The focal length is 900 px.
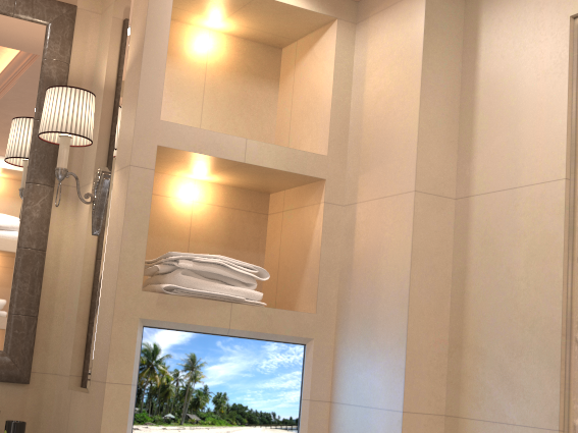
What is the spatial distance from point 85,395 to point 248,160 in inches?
34.9

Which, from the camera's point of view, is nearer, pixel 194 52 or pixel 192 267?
pixel 192 267

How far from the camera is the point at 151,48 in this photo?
8.98ft

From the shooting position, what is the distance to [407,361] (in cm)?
263

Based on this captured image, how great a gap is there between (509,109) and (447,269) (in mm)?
498

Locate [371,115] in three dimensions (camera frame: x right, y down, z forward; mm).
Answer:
(266, -328, 2974)

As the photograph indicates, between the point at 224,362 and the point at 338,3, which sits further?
the point at 338,3

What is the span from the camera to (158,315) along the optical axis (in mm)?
2655

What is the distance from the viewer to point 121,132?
9.11ft

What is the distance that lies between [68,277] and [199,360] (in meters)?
0.61

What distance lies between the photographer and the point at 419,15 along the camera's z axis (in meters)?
2.83

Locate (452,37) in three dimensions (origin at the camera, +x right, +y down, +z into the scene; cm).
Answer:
(50, -56, 285)

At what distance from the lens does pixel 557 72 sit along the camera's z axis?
2.51 meters

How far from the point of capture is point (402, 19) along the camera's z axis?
2.91 meters

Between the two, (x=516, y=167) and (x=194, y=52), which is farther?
(x=194, y=52)

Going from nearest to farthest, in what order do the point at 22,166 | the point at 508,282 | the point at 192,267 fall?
the point at 508,282 < the point at 192,267 < the point at 22,166

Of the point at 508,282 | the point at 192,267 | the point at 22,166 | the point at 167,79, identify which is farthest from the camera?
the point at 167,79

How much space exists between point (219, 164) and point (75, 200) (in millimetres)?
547

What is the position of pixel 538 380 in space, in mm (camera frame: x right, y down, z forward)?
(636, 420, 2396)

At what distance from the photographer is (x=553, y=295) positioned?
7.87 ft

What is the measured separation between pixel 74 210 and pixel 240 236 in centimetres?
60

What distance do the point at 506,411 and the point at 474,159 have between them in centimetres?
74

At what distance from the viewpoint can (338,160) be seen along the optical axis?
120 inches
